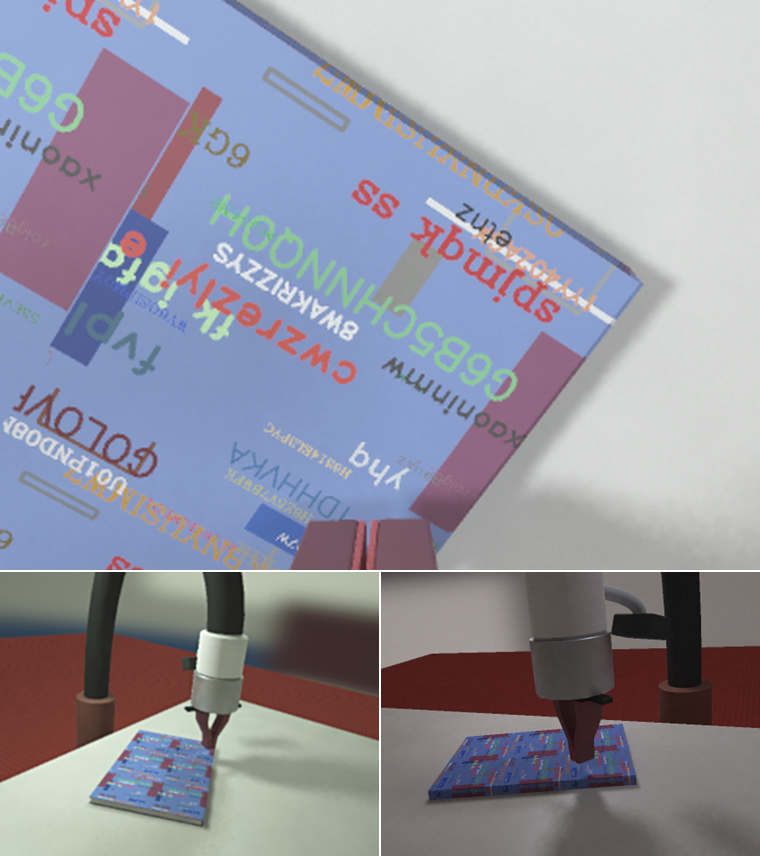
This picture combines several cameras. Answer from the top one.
Depth to the book at x=119, y=313, please. 5.6 inches
Checking: how far is pixel x=573, y=129 from my camera right now? 5.6 inches
Where along the depth axis is pixel x=629, y=453, counting from the camera? 6.2 inches
between pixel x=690, y=530 and pixel x=677, y=6 which is further from camera pixel x=690, y=530
Estimate the distance that separates pixel x=51, y=288 and the book at x=119, y=313. 0.4 inches
What distance is pixel x=51, y=288 from the camera at? 5.6 inches
Does pixel x=260, y=100 lie beyond 2.3 inches of the camera? yep
